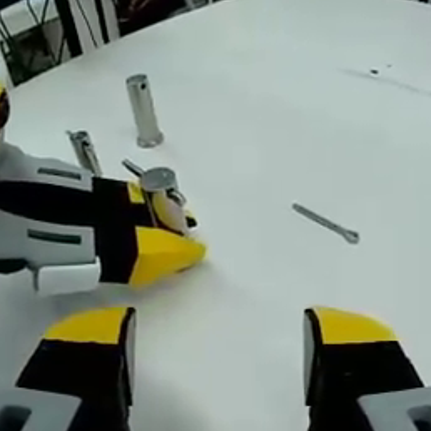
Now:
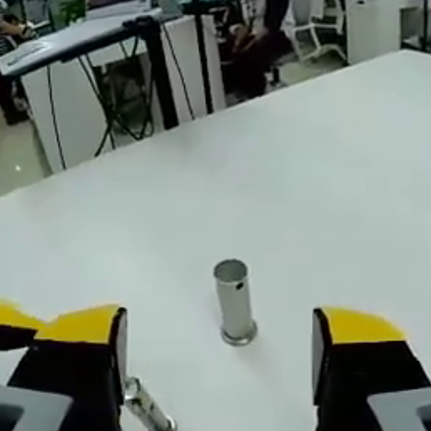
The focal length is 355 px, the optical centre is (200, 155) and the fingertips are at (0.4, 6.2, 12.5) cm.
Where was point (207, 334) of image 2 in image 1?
[126, 144]
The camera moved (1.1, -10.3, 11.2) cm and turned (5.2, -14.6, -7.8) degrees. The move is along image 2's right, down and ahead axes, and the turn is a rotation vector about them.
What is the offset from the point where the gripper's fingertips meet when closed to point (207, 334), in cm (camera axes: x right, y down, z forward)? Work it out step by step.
Match in image 1: (126, 144)
Lens distortion: too large to triangulate
Depth by eye ~ 22.2 cm
Right of the camera ~ 0.5 cm
Down from the camera ~ 12.4 cm
From the fingertips = (right, down, depth) - fingertips = (0.5, 12.4, 22.2) - (0.4, 6.2, 12.5) = (0.1, 6.2, 9.7) cm
Between the fingers? no
